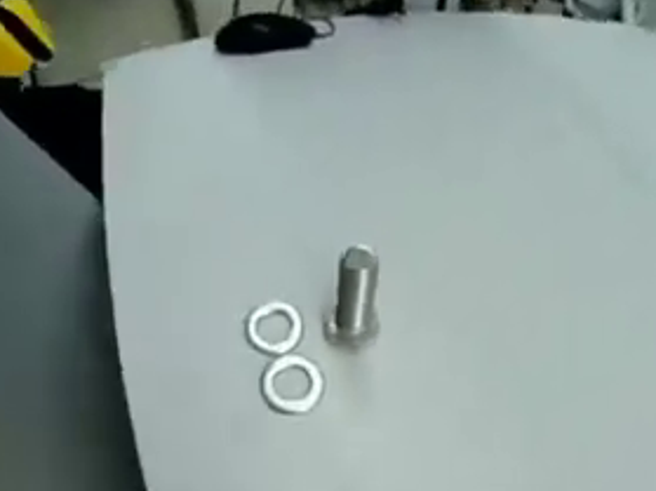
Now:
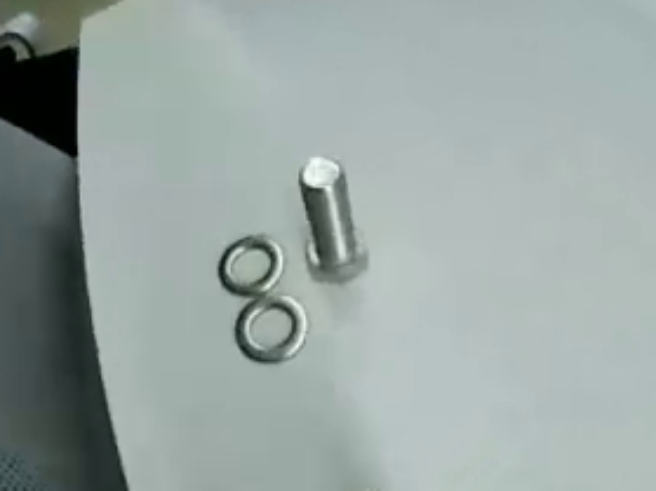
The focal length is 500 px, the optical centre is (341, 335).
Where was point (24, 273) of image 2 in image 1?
[57, 304]
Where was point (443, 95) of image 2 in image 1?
[442, 194]
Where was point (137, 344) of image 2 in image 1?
[166, 384]
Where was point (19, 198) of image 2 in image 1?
[55, 231]
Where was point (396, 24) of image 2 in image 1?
[404, 122]
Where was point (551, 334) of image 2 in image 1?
[524, 405]
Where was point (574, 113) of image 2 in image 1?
[552, 220]
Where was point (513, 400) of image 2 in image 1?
[493, 456]
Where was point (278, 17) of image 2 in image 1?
[299, 99]
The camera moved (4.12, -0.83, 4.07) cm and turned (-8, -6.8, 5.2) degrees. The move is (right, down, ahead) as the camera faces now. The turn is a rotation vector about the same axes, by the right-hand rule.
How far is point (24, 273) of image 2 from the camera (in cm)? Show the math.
In image 1: (57, 304)
Lens distortion: too large to triangulate
Depth ≈ 25.5 cm
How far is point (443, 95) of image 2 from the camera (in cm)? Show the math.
In image 1: (442, 194)
Lens distortion: too large to triangulate
Depth ≈ 30.0 cm
